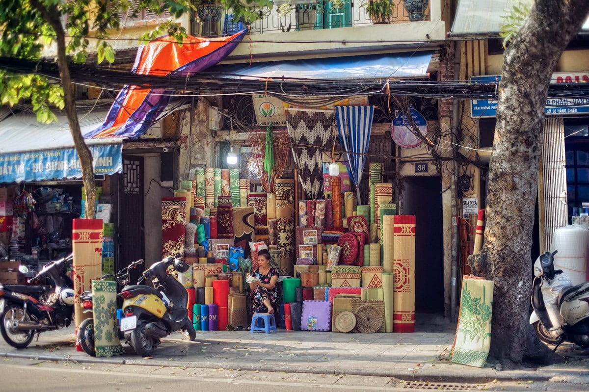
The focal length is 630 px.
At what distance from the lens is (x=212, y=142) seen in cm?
1215

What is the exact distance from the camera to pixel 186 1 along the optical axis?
9.16 m

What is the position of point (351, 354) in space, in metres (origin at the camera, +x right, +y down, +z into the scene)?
(0.72, 2.01, 8.04)

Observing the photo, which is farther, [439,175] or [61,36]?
[439,175]

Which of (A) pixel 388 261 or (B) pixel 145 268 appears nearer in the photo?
(A) pixel 388 261

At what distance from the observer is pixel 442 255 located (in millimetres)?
12133

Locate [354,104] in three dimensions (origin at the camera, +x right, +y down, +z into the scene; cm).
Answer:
(104, -159, 1097)

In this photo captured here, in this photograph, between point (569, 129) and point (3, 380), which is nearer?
point (3, 380)

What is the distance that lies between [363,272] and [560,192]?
11.5ft

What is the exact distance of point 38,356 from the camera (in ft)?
27.1

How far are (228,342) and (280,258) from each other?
227cm

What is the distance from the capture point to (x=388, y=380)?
6.73m

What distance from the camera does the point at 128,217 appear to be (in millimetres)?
13156

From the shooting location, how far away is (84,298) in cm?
827

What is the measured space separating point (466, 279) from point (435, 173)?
4.16m

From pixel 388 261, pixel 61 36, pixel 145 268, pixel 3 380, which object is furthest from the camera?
pixel 145 268

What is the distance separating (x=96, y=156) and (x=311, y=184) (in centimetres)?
375

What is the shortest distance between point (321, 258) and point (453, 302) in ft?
7.59

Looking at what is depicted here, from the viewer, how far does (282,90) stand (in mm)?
9312

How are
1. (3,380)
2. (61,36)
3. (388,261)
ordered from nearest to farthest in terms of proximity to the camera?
1. (3,380)
2. (61,36)
3. (388,261)

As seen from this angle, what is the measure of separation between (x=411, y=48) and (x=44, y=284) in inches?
357

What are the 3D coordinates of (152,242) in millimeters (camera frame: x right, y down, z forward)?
(-3023, 985, 13547)

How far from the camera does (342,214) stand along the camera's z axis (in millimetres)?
10930
